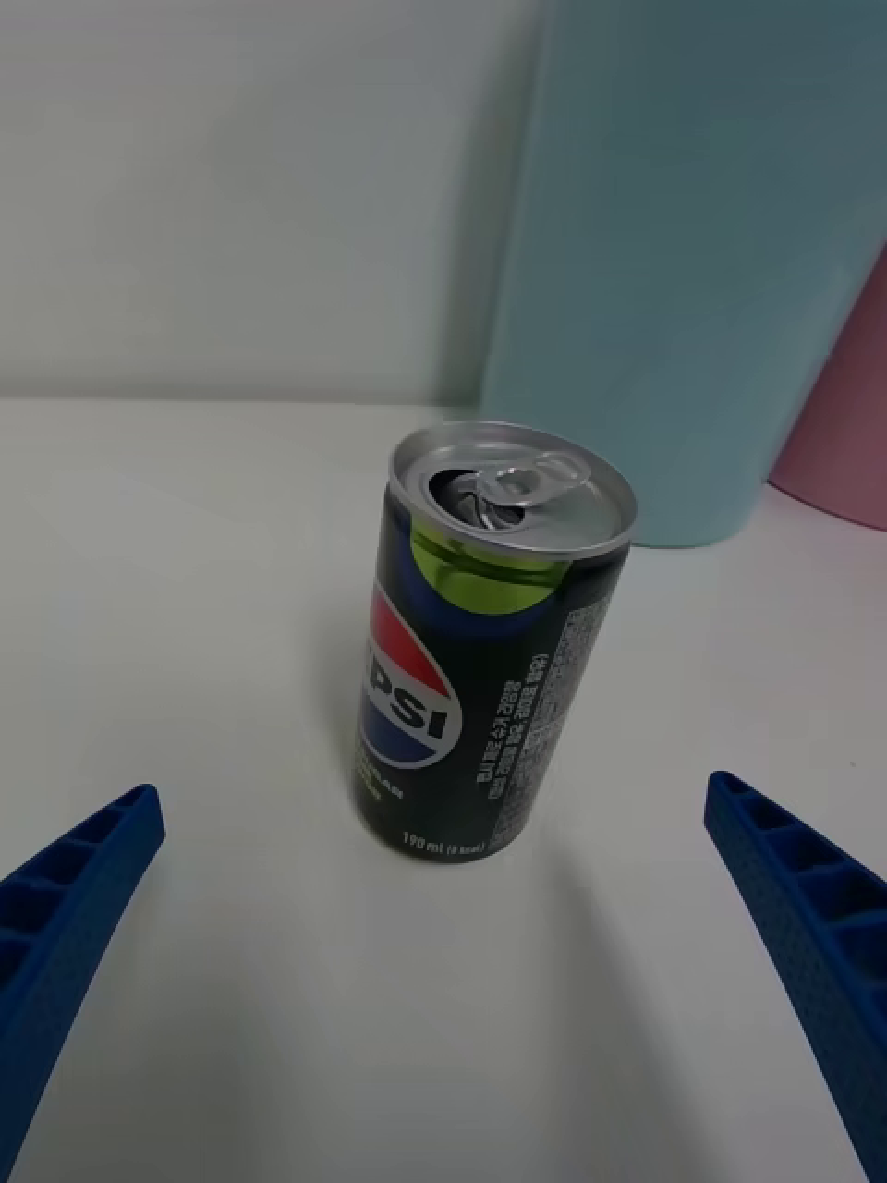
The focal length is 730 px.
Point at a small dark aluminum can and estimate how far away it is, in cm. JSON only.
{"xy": [494, 646], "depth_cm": 14.4}
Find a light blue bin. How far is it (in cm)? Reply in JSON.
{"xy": [703, 243], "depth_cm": 26.1}
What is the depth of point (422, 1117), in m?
0.14
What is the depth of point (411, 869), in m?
0.19
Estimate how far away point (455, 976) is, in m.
0.17
